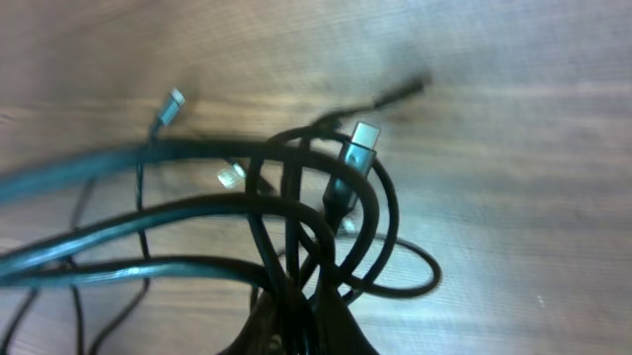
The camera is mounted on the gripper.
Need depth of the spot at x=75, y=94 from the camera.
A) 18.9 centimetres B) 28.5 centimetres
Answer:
B
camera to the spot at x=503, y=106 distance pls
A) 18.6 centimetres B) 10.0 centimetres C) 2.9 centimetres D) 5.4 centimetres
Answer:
A
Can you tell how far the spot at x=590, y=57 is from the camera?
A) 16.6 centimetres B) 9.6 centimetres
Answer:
A
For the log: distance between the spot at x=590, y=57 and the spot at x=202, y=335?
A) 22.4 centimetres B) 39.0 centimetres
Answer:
B
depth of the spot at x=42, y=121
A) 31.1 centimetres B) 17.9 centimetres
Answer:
A
